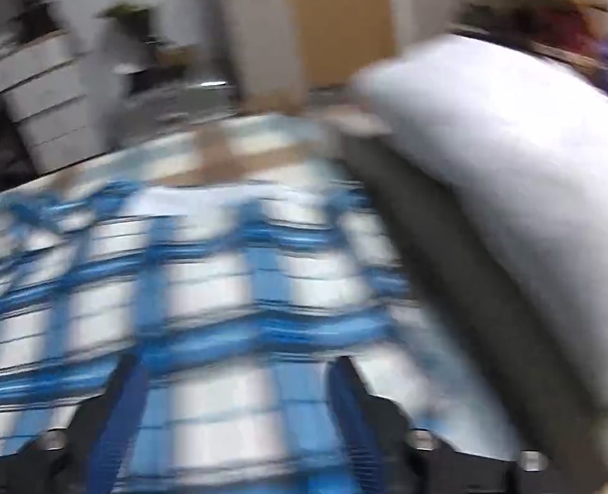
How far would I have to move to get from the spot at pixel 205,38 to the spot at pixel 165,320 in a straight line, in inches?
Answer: 79.4 inches
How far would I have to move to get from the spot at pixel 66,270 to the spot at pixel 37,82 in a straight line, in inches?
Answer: 60.5 inches
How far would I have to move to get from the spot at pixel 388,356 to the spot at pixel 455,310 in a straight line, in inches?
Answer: 2.4 inches
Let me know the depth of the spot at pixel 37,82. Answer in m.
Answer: 1.269 metres
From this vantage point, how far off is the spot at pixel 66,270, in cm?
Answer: 28.1 centimetres
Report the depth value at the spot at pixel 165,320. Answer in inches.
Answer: 8.8 inches
